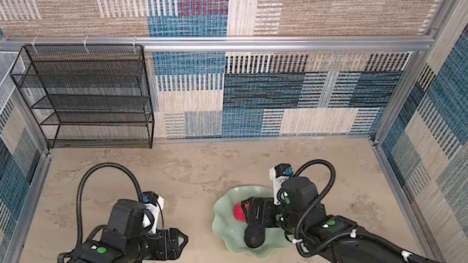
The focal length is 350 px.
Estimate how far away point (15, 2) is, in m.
0.884
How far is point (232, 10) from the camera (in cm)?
91.5
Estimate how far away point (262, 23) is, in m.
0.946
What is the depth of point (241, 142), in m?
1.256
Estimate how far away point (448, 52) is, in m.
0.914
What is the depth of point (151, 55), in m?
1.017
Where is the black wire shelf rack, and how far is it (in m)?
(80, 96), 1.122 m
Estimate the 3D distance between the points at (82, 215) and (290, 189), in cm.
41.4
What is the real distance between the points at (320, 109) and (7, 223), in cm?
106.4
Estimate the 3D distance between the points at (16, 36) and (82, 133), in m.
0.379
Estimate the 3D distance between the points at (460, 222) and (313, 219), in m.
0.497
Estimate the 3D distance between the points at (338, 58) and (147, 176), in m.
0.693
